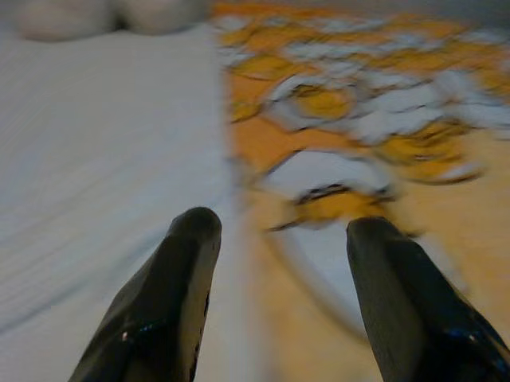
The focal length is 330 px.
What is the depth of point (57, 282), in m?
0.273
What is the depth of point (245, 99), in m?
0.537
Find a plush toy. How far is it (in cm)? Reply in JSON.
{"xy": [45, 20], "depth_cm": 86.4}
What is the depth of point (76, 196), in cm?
36.2
